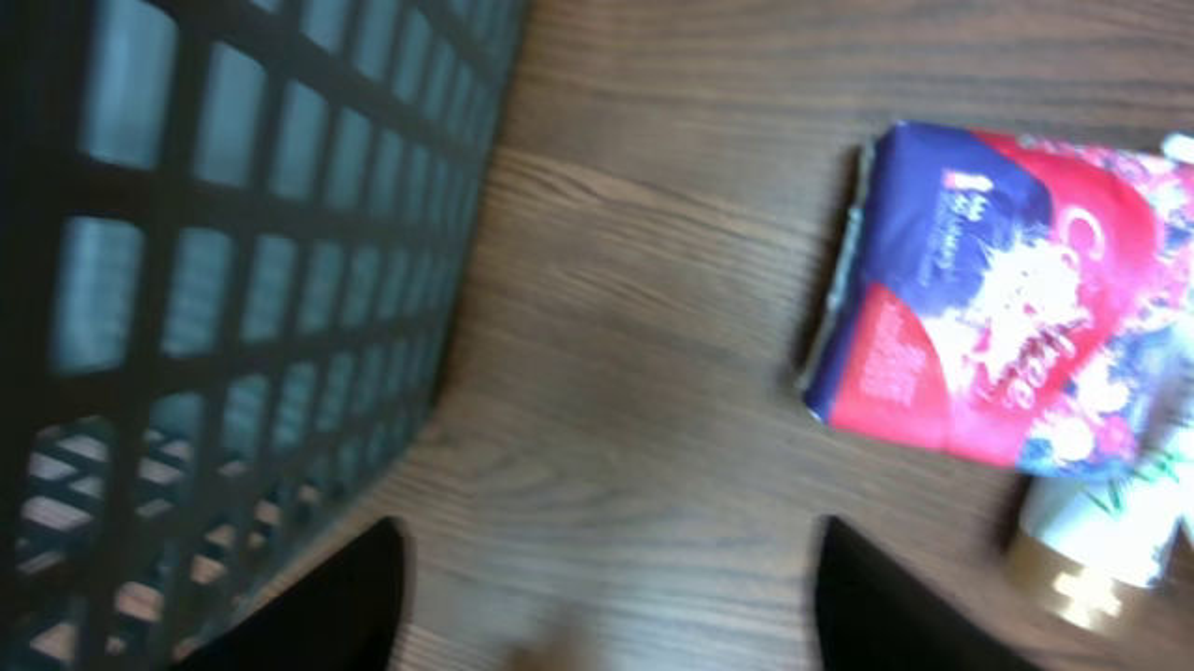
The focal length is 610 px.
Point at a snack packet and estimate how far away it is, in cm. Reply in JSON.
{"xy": [1013, 276], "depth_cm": 23.4}
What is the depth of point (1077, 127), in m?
0.279
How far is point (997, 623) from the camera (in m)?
0.304
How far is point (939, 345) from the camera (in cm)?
24.3
